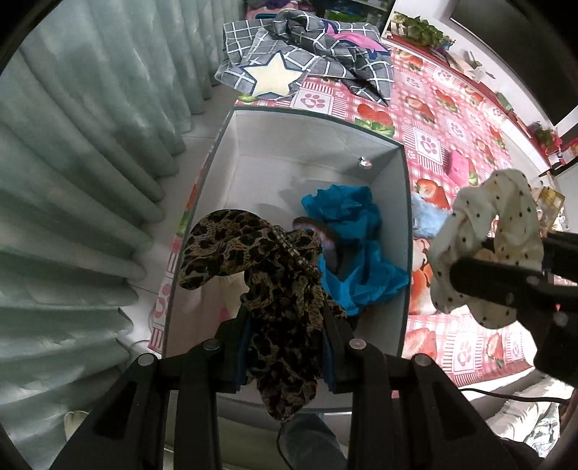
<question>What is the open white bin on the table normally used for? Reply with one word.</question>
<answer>Storage</answer>
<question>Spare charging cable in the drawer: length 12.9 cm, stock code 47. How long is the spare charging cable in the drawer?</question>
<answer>The spare charging cable is 12.9 cm long.</answer>
<question>For this image, determine the depth of the leopard-print cloth seen at (275, 289). Answer in millimeters. Number only.</question>
<answer>95</answer>
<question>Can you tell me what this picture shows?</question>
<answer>Black gripper fingers hold a leopard-print cloth over an open bin on a table with a strawberry-patterned cover, with other fabric items around.</answer>
<question>At what distance from the camera does the grey checked cloth seen at (307, 62) appear (millimeters)? Number only.</question>
<answer>306</answer>
<question>Is point (191, 358) nearer to the camera than the white storage box seen at (318, 141), or the other way round?</question>
<answer>point (191, 358)</answer>
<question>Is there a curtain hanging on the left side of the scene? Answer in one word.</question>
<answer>Yes</answer>
<question>How far away does the bunched blue cloth seen at (358, 246) sit from the point where this was shot (millimeters)? Number only.</question>
<answer>230</answer>
